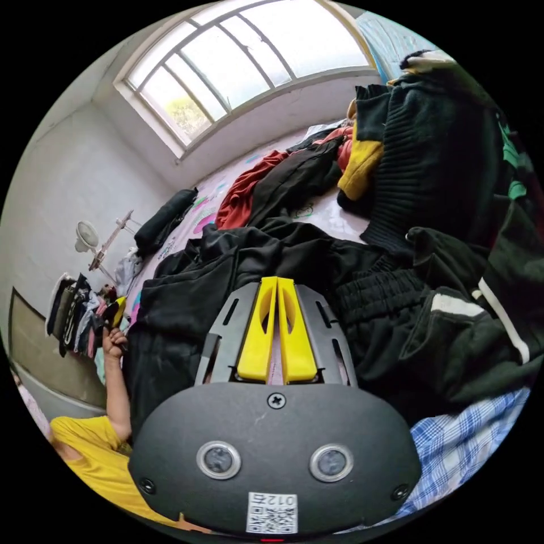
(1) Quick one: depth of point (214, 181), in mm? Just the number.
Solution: 1325
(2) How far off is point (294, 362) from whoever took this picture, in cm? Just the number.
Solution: 6.0
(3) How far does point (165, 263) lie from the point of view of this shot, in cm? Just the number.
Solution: 55.7
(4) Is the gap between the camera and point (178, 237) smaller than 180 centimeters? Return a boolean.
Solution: true
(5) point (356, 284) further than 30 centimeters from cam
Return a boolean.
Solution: false
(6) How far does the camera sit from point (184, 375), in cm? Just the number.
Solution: 27.6
